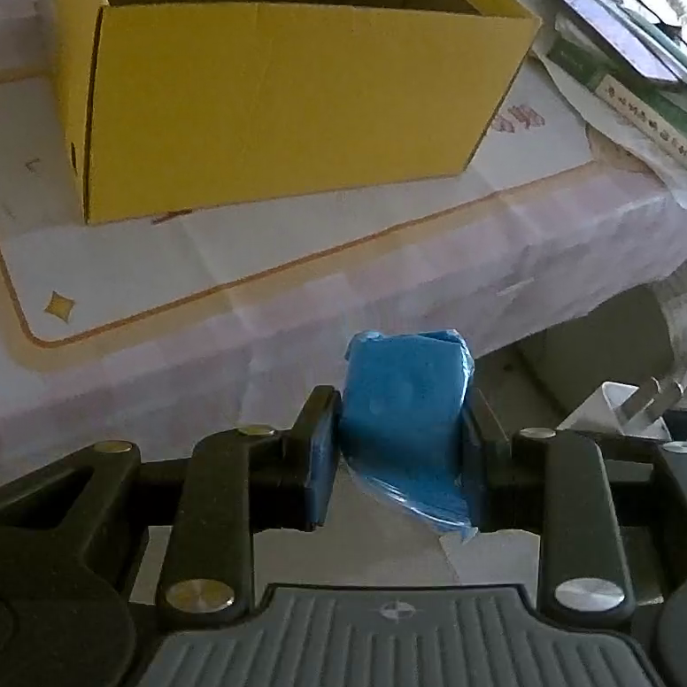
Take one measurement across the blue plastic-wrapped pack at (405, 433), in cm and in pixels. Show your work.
True size ≈ 3.7 cm
Edge pixels: (403, 505), (408, 335)
Apparent size = √((408 - 403)² + (505 - 335)²) = 170 px
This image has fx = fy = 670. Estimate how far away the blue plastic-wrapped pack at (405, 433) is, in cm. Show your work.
Distance = focal length · true size / apparent size = 670 · 3.7 / 170 = 14.6 cm
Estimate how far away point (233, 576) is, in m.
0.06
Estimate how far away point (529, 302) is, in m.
0.50
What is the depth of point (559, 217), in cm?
44.2
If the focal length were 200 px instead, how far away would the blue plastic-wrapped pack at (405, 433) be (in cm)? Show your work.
Distance = focal length · true size / apparent size = 200 · 3.7 / 170 = 4.4 cm
